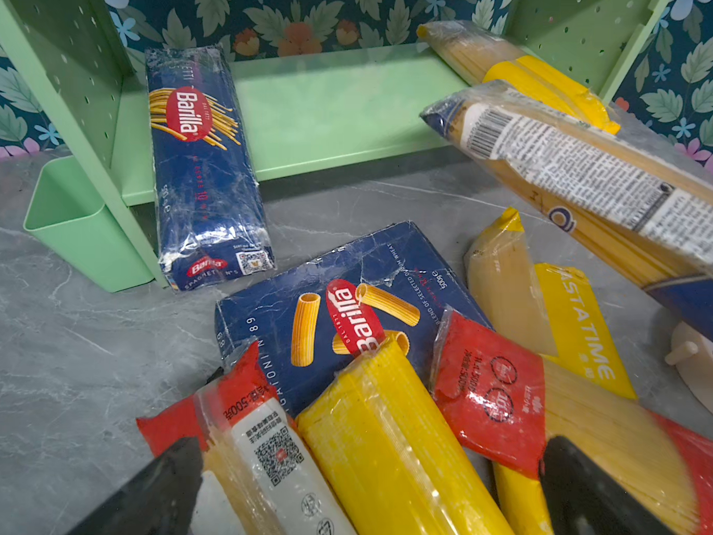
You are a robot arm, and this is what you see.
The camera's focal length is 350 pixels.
Less than 8.9 cm from the camera: is that where the yellow bag at pixel [397, 461] is? Answer yes or no. Answer: no
How much larger is the depth of the spot at pixel [61, 376] than that of the red-ended bag at pixel [251, 445], in centimeters? Answer: 11.7
Is the spot at pixel [688, 316] further away from the camera than the spot at pixel [5, 297]? Answer yes or no. Answer: no
Could you work out the distance between the red-ended bag at pixel [251, 445] and the yellow bag at pixel [397, 461], in centimeters? Answer: 8.9
How far away does the spot at pixel [90, 380] sit from the point where this was shot, in centimeters? Answer: 32.9
In this picture, how far from the camera is the spot at pixel [209, 482], in centimeters? Answer: 21.1
